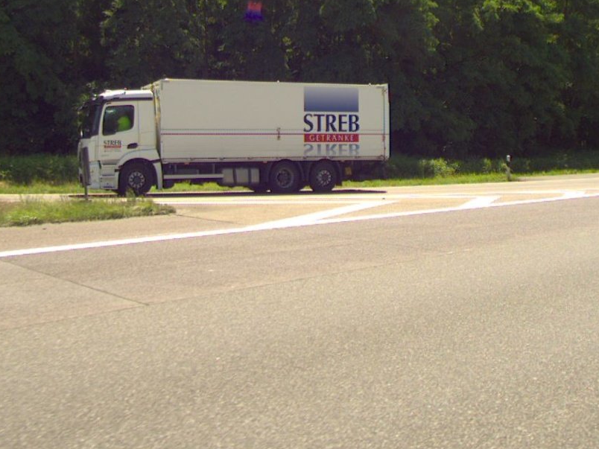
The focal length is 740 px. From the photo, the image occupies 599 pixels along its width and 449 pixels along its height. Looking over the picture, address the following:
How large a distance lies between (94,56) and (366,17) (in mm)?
13432

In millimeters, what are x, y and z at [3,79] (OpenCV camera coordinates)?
(-12946, -6031, 30859)

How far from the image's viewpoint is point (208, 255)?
9409mm

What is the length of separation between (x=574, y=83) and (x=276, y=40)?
2547cm

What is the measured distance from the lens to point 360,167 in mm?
24486

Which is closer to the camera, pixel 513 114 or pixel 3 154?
pixel 3 154

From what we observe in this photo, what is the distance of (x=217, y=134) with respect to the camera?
2148 cm

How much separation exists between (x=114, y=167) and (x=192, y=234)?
32.1ft

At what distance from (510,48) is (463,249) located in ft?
110

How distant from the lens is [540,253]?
9.94 m

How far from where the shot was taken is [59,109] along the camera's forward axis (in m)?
31.2

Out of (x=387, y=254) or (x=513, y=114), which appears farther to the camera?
(x=513, y=114)

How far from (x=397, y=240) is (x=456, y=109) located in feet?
100

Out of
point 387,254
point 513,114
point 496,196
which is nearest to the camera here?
point 387,254

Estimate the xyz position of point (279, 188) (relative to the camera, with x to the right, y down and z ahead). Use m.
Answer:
(-0.63, -1.10, 22.90)

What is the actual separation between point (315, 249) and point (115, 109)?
12.2 meters

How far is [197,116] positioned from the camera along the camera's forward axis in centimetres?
2117

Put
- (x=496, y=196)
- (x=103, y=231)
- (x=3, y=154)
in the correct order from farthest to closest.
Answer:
(x=3, y=154) → (x=496, y=196) → (x=103, y=231)

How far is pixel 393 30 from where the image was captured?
35.3 m

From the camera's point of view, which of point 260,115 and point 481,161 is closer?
point 260,115

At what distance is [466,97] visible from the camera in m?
39.8

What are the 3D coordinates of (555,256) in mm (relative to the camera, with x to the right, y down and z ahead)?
(3221, 369, 9834)

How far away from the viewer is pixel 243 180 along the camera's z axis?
72.1 feet
